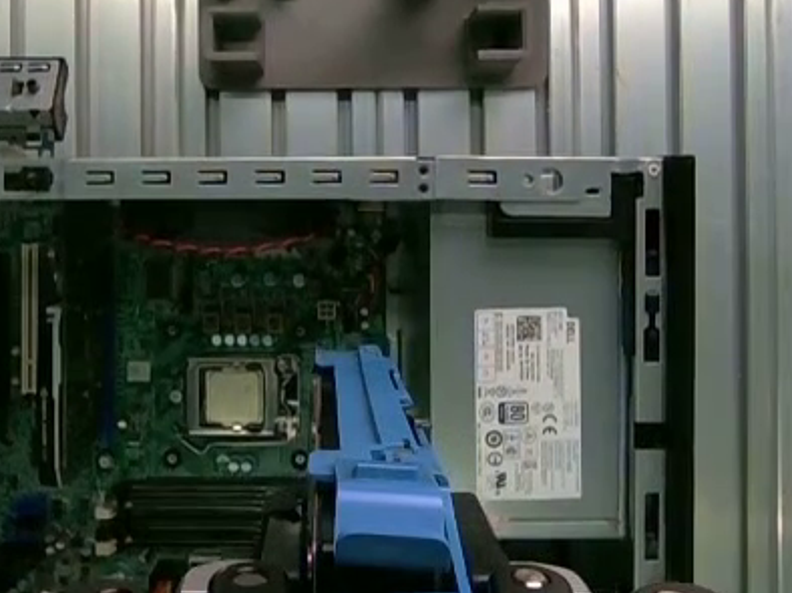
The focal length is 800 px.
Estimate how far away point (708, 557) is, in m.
0.479
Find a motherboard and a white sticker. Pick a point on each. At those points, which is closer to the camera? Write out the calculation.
Motherboard: pixel (149, 338), depth ≈ 46.1 cm
White sticker: pixel (529, 346), depth ≈ 32.0 cm
Comparison: 32.0 < 46.1
Closer to the camera: white sticker
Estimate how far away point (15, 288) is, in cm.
45.8
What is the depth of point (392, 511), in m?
0.125
